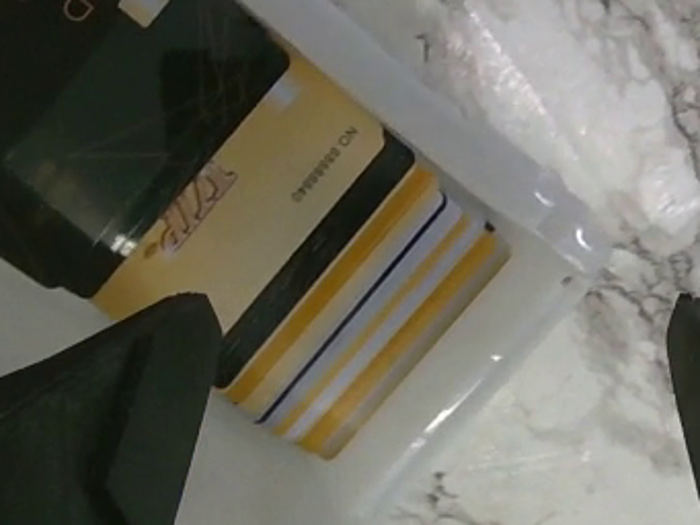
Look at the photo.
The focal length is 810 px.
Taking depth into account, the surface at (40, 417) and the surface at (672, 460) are 28.1 cm apart.
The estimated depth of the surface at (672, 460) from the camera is 31.7 cm.
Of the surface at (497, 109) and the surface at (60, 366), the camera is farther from the surface at (497, 109).
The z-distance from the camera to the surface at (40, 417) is 10.0 cm.
